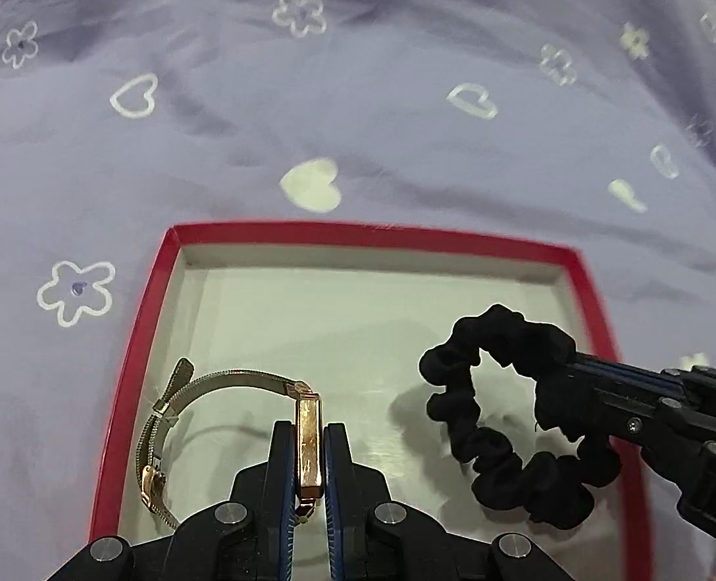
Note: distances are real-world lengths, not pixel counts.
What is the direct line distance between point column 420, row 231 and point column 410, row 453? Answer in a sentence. As the crow flies, point column 420, row 231 to point column 410, row 453 is 10.2 centimeters.
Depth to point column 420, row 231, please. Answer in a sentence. Measured from the camera, point column 420, row 231 is 19.3 centimeters away.
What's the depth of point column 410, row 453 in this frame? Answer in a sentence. Point column 410, row 453 is at a depth of 15.6 centimeters.
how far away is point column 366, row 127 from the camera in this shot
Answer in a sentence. The camera sees point column 366, row 127 at a depth of 25.3 centimeters.
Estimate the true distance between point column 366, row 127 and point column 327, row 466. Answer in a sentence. The distance separating point column 366, row 127 and point column 327, row 466 is roughly 21.8 centimeters.
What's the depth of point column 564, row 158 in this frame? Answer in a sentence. Point column 564, row 158 sits 27.2 centimeters from the camera.
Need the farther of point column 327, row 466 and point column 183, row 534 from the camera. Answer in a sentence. Given point column 327, row 466 and point column 183, row 534, the farther one from the lens is point column 327, row 466.
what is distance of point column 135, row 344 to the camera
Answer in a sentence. The z-distance from the camera to point column 135, row 344 is 14.3 centimeters.
